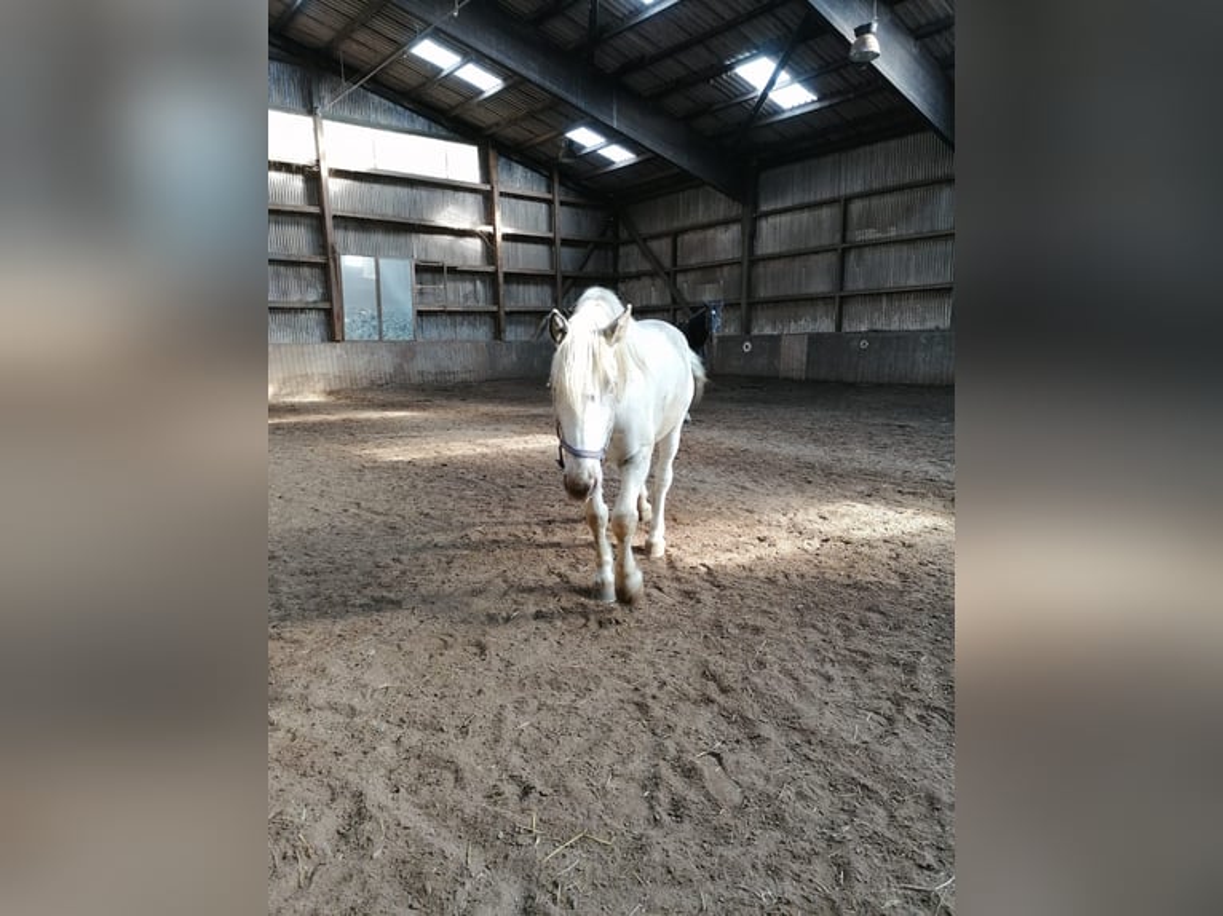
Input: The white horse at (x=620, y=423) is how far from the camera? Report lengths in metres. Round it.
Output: 3.39 metres
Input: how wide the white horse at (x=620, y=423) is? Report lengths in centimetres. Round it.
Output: 59 centimetres
